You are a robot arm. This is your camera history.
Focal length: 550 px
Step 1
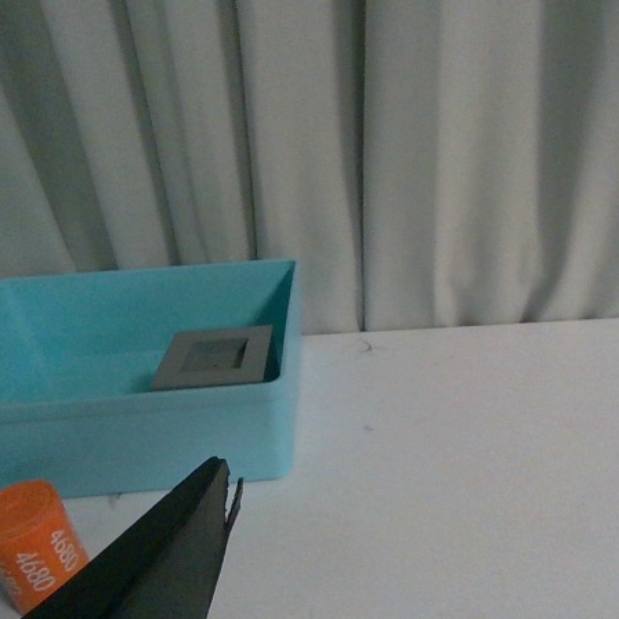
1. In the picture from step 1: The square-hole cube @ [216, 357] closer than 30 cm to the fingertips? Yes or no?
no
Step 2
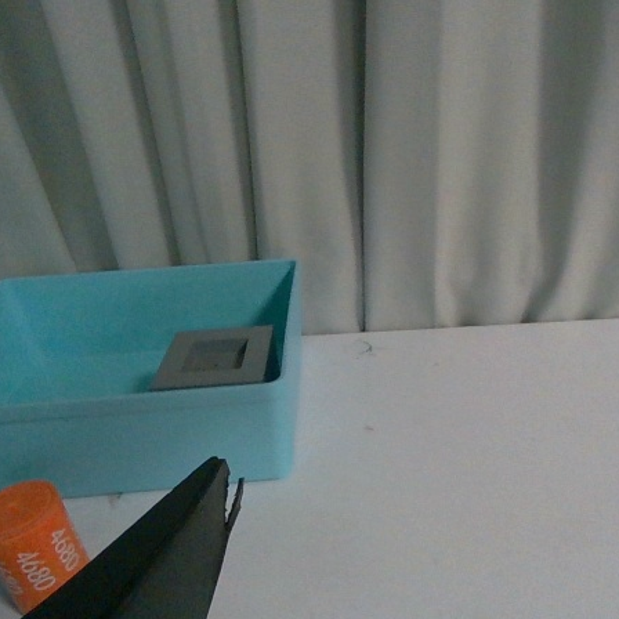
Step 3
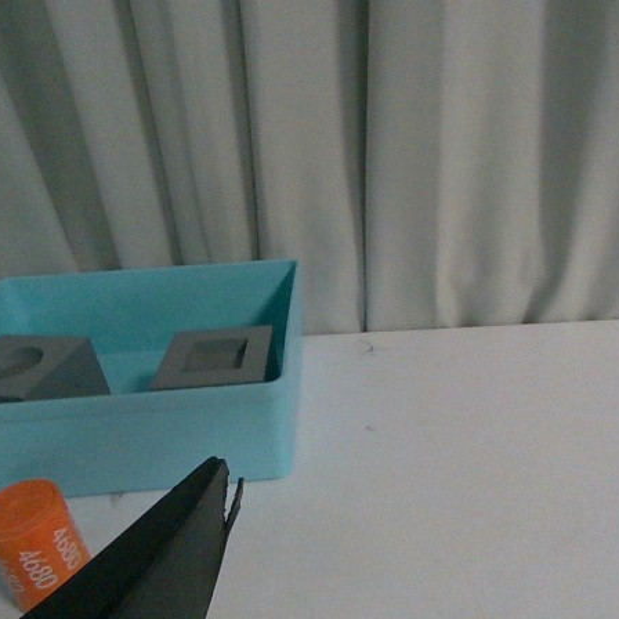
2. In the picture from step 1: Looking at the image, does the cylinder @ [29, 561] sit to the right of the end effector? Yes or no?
no
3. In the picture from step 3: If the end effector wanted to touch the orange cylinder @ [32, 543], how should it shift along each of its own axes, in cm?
22.1 cm left / 20.2 cm down / 14.6 cm forward
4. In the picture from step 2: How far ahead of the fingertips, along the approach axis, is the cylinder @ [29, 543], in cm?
14.5 cm
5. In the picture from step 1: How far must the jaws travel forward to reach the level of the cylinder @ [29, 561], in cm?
14.2 cm
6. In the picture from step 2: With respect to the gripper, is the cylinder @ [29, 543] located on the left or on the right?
left
